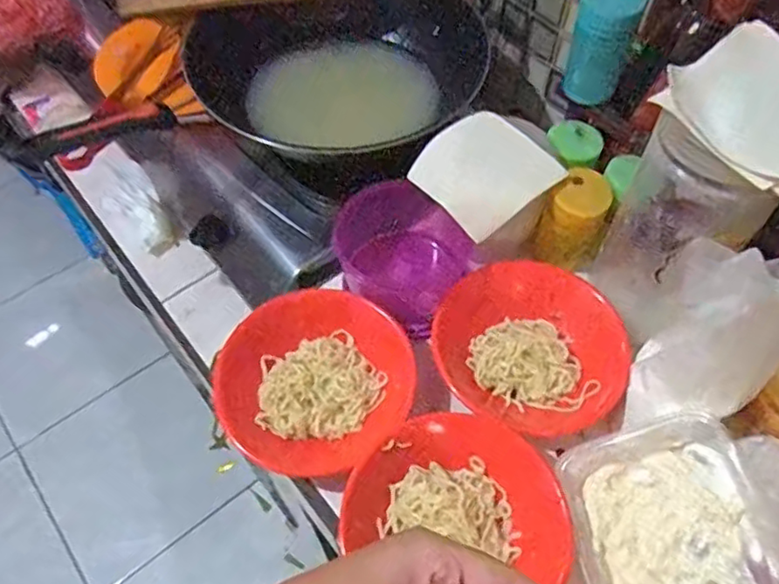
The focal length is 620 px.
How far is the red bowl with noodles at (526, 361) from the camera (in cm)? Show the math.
Opposite edges: (430, 346), (631, 346)
True size ≈ 16.3 cm
Apparent size = 631 - 430 = 201 px
Distance from the camera = focal length · true size / apparent size = 620 · 16.3 / 201 = 50.3 cm
